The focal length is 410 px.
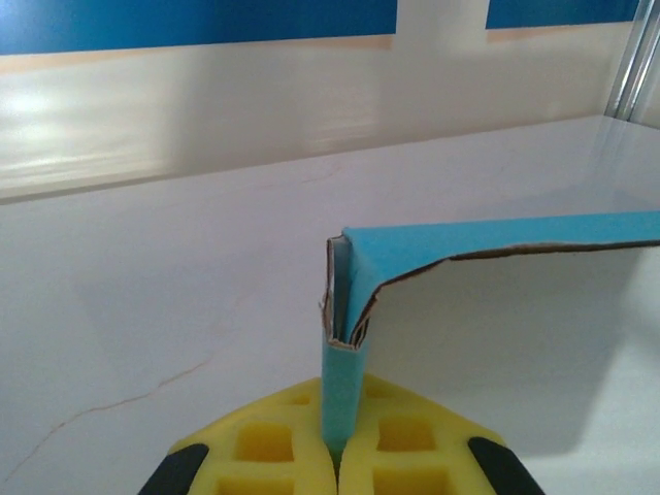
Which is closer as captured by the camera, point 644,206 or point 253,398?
point 253,398

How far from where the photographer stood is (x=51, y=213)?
1.219 ft

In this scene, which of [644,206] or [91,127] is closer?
[644,206]

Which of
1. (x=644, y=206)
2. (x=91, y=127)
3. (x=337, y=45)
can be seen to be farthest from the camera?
(x=337, y=45)

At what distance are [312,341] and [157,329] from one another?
94 mm

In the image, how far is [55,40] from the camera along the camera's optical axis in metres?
0.368

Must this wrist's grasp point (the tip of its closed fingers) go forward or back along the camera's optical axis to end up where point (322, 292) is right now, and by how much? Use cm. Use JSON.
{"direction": "forward", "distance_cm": 17.3}

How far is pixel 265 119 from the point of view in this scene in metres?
0.467

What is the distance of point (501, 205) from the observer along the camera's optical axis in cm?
36.8

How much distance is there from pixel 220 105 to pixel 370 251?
430 millimetres

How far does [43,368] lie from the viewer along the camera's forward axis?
0.709 feet

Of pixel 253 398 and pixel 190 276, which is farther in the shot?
pixel 190 276

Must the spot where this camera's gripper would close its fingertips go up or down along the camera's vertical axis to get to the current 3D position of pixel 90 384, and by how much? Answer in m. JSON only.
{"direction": "down", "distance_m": 0.036}

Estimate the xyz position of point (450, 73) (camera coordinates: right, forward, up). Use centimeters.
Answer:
(15.3, 51.7, 22.2)

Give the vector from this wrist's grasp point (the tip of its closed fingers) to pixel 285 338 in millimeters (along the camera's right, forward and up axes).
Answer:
(-28, 138, -18)

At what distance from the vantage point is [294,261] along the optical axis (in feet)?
0.980

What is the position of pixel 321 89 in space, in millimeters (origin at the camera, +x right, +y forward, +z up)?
(-11, 472, 184)

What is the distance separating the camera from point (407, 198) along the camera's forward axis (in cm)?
38.5

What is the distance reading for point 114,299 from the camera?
0.870ft

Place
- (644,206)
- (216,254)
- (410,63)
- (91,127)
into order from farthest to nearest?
(410,63) → (91,127) → (644,206) → (216,254)

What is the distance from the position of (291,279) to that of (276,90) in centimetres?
26.8

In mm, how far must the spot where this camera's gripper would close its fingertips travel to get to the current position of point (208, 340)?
157

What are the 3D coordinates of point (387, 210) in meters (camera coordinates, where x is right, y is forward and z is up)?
(0.051, 0.365, 0.032)

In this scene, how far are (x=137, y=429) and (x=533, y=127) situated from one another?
1.966 ft

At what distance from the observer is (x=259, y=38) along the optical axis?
42.4cm

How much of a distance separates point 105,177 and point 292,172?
20.3 cm

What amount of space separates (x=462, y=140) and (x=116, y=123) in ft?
1.342
